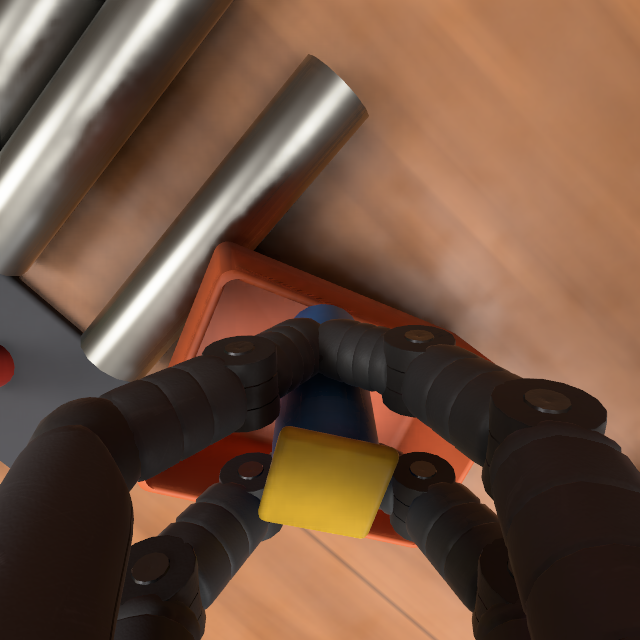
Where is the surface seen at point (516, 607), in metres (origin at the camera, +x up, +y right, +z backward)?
(-0.051, 0.035, -0.084)

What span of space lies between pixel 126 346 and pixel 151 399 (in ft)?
0.472

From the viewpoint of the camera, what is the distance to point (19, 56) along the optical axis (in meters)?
0.192

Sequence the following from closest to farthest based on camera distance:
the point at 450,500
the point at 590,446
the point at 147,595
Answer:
the point at 590,446, the point at 147,595, the point at 450,500

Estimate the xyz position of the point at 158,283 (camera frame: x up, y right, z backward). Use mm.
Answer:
(16, -71, -209)

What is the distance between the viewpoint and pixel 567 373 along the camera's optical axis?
249 mm

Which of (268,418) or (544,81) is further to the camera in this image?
(544,81)

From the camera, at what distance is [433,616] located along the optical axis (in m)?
0.287

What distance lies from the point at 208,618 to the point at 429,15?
1.148 ft

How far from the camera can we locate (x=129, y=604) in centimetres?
8.6

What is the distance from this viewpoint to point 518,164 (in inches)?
8.91

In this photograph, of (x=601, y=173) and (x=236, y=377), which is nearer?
(x=236, y=377)

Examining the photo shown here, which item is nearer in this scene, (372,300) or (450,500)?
(450,500)

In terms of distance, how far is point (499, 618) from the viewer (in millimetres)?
84

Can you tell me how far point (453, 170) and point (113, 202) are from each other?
0.167 metres

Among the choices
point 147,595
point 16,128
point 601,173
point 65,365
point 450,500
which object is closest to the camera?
point 147,595

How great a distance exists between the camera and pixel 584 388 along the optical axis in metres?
0.251

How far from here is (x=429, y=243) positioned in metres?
0.236

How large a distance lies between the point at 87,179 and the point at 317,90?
11.0 cm

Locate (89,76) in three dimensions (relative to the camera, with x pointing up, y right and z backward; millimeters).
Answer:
(97, -92, -191)

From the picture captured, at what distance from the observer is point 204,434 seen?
0.297ft

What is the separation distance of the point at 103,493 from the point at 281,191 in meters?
0.159

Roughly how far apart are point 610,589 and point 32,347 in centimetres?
26.8
